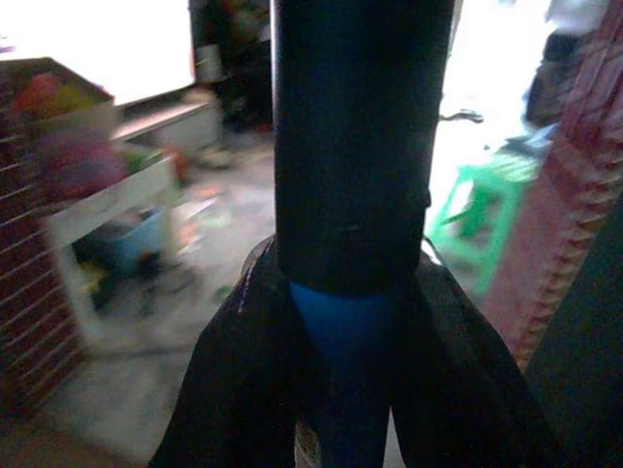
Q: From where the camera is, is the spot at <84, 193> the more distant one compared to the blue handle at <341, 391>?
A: Yep
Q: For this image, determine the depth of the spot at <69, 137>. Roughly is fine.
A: 38 inches
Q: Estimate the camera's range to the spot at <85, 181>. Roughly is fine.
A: 38 inches
